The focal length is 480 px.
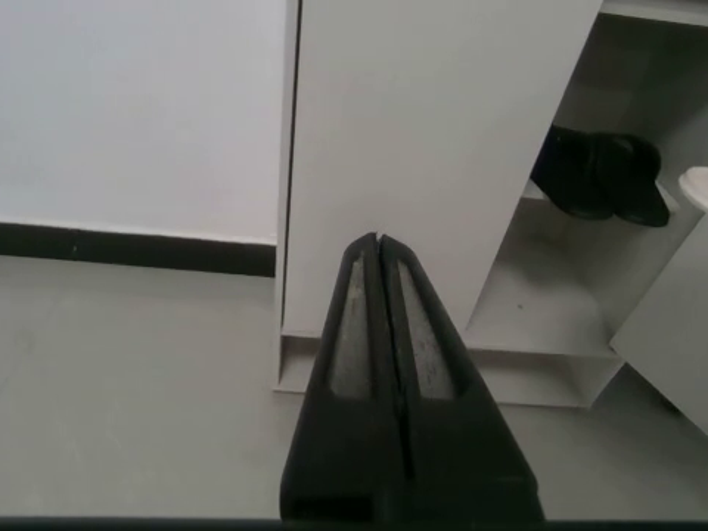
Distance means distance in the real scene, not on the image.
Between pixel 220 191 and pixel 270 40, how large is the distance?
293 millimetres

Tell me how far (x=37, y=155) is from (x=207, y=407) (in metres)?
0.550

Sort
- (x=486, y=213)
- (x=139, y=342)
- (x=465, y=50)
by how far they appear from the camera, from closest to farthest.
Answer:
(x=465, y=50), (x=486, y=213), (x=139, y=342)

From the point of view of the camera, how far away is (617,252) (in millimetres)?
836

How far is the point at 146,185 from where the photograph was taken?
897mm

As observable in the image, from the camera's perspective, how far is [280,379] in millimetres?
827

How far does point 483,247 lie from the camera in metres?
0.635

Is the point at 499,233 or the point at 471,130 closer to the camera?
the point at 471,130

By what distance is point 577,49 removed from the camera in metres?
0.478

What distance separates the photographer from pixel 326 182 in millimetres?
557

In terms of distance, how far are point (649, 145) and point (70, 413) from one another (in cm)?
99.2

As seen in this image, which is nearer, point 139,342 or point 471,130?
point 471,130

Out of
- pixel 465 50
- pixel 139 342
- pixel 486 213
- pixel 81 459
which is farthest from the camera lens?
pixel 139 342

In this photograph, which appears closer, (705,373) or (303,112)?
(303,112)

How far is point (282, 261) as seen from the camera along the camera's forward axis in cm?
62.0

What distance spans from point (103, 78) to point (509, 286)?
30.75 inches

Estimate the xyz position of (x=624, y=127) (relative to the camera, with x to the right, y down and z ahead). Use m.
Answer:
(0.465, -0.238, 0.841)

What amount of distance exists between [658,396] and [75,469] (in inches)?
41.37

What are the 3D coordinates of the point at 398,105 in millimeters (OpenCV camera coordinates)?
(46, -167, 505)

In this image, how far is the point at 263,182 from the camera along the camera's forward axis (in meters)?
0.903

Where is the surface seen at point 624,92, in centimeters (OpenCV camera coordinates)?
(45.6, -29.3, 82.4)

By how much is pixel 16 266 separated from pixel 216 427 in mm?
573

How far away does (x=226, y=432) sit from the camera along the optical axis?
2.538ft
